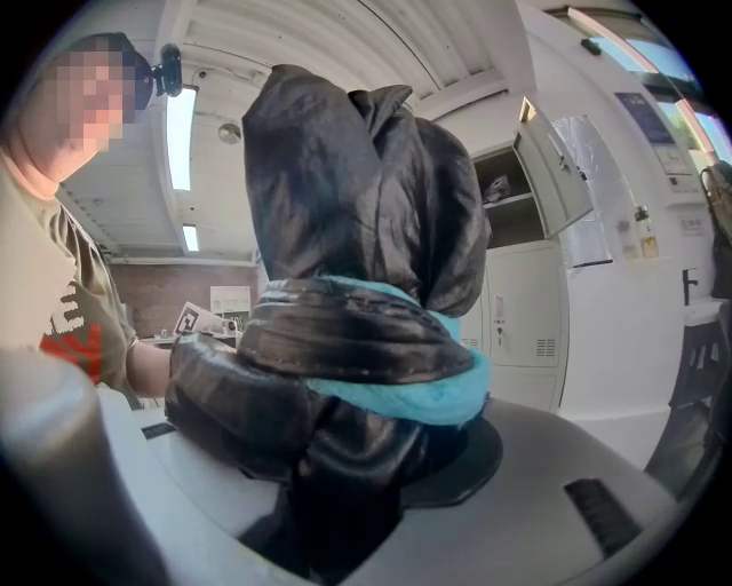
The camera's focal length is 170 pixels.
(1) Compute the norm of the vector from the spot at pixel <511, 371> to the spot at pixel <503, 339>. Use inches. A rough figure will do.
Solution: Approximately 5 inches.
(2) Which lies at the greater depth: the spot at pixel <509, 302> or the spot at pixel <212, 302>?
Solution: The spot at pixel <212, 302>.
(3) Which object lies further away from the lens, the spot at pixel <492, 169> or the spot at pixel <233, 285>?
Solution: The spot at pixel <233, 285>.
